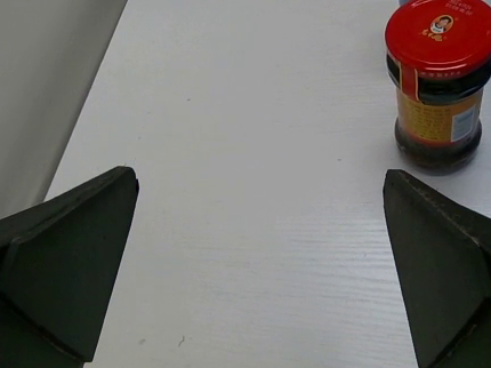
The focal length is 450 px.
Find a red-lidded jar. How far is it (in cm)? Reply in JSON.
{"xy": [443, 34], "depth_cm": 26.6}
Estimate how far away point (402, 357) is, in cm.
30.0
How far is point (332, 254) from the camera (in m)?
0.350
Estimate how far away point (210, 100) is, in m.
0.474
